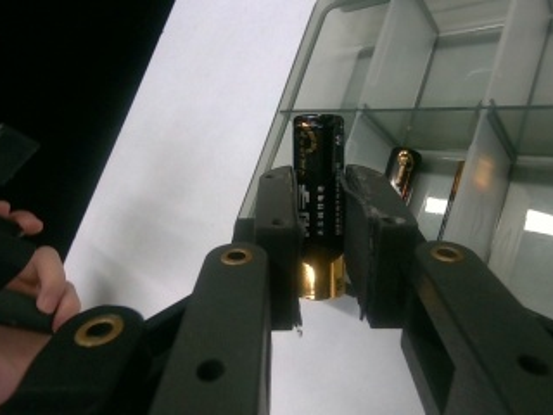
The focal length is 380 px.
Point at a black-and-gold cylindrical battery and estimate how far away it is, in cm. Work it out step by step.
Position in the image: (318, 165)
Edge pixels: (318, 114), (320, 298)
Apparent size = √((320 − 318)² + (298 − 114)²) = 184 px
Actual size ≈ 5.0 cm
Distance = focal length × actual size / apparent size = 380 × 5.0 / 184 = 10.3 cm
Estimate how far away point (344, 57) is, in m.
0.209
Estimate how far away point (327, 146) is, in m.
0.101
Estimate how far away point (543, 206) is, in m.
0.137
